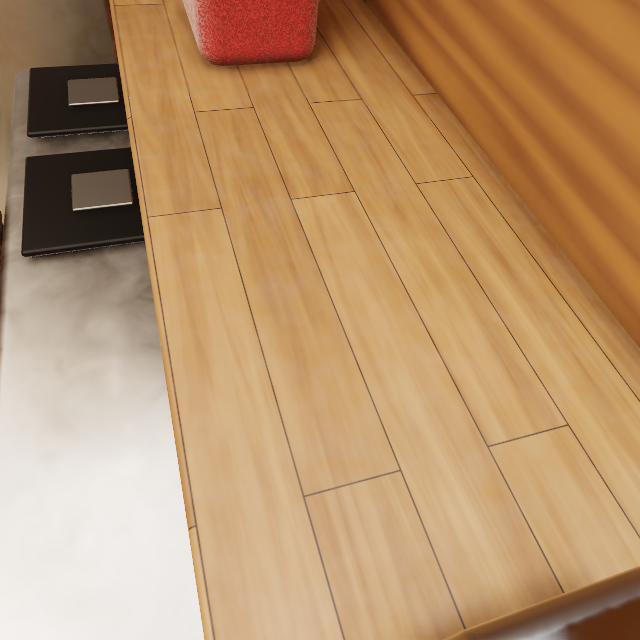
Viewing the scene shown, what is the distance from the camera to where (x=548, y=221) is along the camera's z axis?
2.994 feet

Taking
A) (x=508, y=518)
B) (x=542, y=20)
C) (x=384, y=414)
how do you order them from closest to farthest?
(x=508, y=518), (x=384, y=414), (x=542, y=20)

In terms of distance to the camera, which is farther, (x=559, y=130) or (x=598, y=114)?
(x=559, y=130)

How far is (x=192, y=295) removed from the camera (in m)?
0.761

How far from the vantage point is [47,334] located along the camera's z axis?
757 mm

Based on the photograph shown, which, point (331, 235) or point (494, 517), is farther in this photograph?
point (331, 235)

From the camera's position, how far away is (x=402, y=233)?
34.80 inches

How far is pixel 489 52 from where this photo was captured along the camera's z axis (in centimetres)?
98.3

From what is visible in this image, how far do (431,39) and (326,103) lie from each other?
289 mm

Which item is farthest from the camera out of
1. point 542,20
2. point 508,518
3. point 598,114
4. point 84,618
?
point 542,20

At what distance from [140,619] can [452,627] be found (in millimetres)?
322

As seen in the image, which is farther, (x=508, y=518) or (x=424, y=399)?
(x=424, y=399)

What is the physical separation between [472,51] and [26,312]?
36.71 inches

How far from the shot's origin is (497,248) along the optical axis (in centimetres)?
88.2

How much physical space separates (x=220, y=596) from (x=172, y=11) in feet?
4.394

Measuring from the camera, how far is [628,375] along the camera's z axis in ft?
2.438

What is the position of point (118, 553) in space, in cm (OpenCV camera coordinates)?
(-22.6, 26.1, 58.8)

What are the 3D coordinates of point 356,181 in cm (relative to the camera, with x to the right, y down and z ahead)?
(6.7, -25.3, 96.0)

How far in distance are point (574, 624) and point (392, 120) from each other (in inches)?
37.83

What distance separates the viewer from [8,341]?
0.744m

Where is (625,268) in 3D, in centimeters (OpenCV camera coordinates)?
(45.0, -7.6, 77.5)

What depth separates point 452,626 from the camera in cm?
52.9

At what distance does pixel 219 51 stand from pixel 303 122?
0.261 metres
